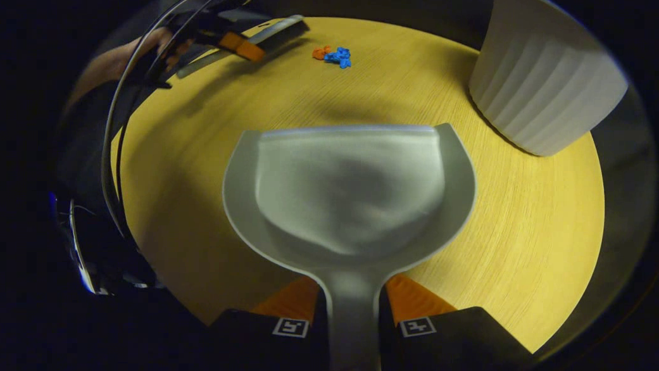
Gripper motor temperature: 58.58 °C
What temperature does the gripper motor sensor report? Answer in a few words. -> 58.58 °C
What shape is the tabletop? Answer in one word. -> Round
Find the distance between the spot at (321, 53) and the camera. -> around 25 centimeters
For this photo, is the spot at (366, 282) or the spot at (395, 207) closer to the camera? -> the spot at (366, 282)
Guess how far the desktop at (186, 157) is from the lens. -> around 23 centimeters
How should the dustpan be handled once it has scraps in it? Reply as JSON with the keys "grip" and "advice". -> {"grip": "handle", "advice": "Hold it firmly and keep the open edge tilted slightly up so nothing slides out."}
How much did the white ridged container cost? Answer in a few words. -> Can't tell from the photo.
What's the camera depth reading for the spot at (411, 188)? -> around 15 centimeters
